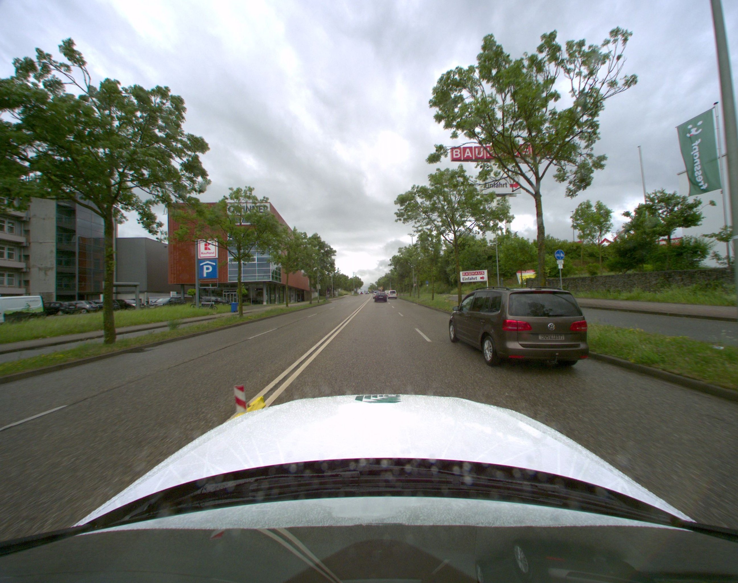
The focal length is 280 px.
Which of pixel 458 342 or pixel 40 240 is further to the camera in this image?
pixel 40 240

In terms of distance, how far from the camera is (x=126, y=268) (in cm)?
5593

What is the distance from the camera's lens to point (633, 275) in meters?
16.1

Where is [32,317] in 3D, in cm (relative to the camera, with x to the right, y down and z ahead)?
(-2005, 159, 1619)

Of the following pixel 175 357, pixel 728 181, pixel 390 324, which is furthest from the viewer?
pixel 390 324

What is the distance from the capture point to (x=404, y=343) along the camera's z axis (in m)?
8.16

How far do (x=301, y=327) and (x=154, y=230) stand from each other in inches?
308

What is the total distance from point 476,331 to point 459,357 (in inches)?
27.8

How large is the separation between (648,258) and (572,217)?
46.6ft

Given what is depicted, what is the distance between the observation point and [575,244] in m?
47.7

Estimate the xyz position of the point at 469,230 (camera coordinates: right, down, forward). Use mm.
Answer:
(6215, -3845, 18022)

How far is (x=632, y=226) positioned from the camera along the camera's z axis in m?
15.9

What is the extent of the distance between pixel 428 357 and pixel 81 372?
26.7ft

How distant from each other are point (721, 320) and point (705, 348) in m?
5.20

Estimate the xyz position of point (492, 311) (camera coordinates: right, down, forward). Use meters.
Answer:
(2.60, 0.48, 6.10)

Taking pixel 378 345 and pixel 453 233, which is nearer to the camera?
pixel 378 345

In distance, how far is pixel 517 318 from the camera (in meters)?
4.77

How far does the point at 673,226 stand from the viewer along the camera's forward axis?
14.0 meters

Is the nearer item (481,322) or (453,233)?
(481,322)

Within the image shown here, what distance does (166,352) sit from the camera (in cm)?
851

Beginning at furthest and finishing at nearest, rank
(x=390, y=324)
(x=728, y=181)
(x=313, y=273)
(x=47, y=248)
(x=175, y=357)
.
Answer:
(x=47, y=248), (x=313, y=273), (x=390, y=324), (x=175, y=357), (x=728, y=181)

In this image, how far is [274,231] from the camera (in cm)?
1949

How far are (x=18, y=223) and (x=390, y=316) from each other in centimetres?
6886
